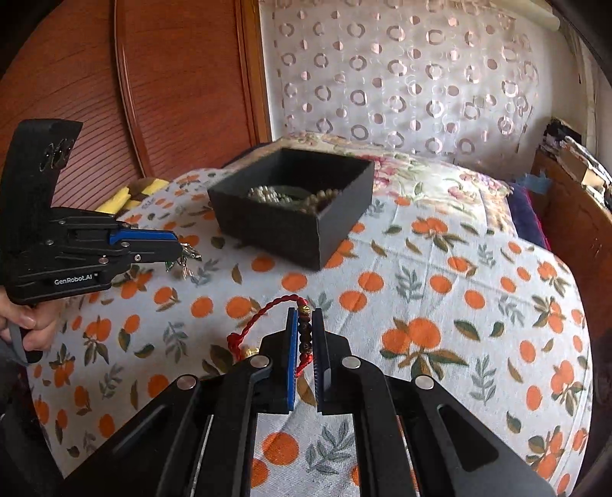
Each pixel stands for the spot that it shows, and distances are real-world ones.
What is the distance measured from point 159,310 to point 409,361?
20.4 cm

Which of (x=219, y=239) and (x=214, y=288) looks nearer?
(x=214, y=288)

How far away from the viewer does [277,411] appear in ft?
0.219

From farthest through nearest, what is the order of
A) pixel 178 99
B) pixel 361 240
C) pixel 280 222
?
pixel 178 99
pixel 361 240
pixel 280 222

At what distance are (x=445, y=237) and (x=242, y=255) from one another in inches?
8.20

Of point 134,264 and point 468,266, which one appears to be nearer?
point 468,266

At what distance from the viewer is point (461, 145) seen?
1443 mm

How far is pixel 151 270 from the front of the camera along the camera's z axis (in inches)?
8.47

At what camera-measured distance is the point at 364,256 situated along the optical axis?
0.678 feet

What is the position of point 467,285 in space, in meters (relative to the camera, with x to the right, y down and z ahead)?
(0.142, 0.024, 0.170)

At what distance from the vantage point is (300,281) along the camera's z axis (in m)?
0.192

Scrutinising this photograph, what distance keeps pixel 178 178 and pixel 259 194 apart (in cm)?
27.0

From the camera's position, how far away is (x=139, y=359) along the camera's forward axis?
0.462 feet

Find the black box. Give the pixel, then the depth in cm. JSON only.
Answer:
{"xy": [291, 226], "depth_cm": 17.6}

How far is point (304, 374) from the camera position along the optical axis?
5.33 inches

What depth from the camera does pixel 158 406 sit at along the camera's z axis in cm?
5.1

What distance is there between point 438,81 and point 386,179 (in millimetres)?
1251

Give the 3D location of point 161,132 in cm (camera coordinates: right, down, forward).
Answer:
(-57.7, -50.8, 72.0)
